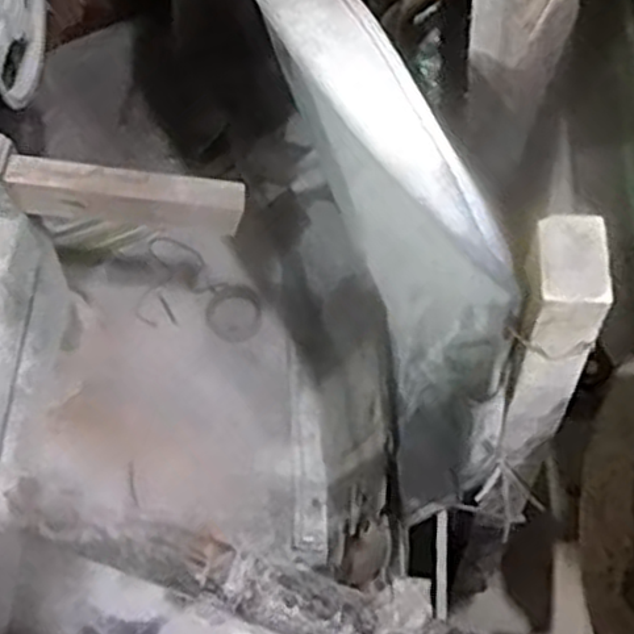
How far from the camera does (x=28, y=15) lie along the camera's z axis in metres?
1.029

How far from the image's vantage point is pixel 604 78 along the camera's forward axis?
1.030m

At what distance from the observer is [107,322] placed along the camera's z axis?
4.785ft

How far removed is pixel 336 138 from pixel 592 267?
0.437 m

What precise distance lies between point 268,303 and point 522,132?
1.765ft

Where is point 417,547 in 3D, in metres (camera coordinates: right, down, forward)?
(0.115, 0.267, 1.080)

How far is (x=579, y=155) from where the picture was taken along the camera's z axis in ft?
3.443

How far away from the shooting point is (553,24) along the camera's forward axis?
0.934m

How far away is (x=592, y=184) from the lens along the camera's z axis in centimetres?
103.6

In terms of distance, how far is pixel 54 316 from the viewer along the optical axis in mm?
1279

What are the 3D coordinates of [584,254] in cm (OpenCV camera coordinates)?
(19.8, -4.8, 68.7)

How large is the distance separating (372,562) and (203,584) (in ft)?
0.884

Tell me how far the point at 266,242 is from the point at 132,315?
0.247 m

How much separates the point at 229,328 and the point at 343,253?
8.60 inches

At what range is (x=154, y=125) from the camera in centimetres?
162.0

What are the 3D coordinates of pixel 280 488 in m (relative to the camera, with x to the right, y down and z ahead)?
(-0.056, 0.250, 1.344)

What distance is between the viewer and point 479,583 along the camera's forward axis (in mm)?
1293
